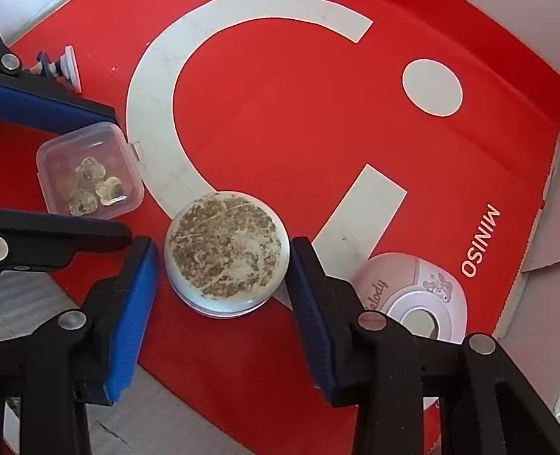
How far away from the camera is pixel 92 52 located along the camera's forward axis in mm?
145

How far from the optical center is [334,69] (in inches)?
6.26

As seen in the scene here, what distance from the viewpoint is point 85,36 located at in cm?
14.7

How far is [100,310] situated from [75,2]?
0.545 ft

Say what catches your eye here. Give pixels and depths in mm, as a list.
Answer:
- round white jar (227, 254): 100 mm
- red mat (283, 102): 151 mm
- round pink case (413, 296): 108 mm

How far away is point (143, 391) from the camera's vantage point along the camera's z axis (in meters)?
0.11

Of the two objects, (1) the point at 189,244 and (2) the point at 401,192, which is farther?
(2) the point at 401,192

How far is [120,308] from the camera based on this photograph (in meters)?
0.08

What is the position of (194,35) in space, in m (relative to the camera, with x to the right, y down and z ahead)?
(-0.038, -0.087, 0.155)

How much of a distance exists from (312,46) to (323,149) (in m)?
0.05

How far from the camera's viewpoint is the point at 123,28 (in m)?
0.15

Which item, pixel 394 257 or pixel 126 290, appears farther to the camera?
pixel 394 257

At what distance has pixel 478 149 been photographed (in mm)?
156

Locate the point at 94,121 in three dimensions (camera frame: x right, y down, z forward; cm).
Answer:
(-6.6, -3.6, 12.0)

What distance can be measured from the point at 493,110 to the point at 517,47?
3.4 centimetres

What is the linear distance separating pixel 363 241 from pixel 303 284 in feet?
0.16

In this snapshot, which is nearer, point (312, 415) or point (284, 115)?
point (312, 415)

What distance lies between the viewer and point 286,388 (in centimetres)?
12.0
